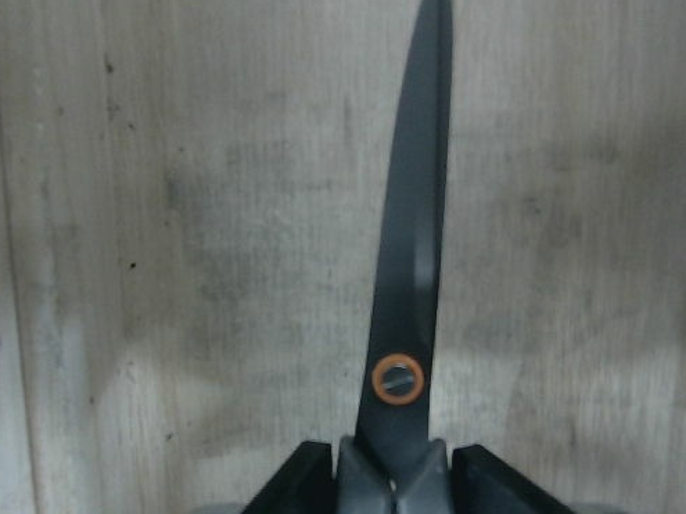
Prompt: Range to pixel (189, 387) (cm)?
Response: Roughly 17.9 cm

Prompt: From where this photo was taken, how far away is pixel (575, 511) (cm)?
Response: Roughly 10.9 cm

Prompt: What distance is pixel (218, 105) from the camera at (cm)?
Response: Roughly 17.1 cm

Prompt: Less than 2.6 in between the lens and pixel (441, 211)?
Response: No

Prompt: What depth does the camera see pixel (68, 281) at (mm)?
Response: Roughly 150 mm

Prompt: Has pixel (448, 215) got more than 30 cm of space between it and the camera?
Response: No

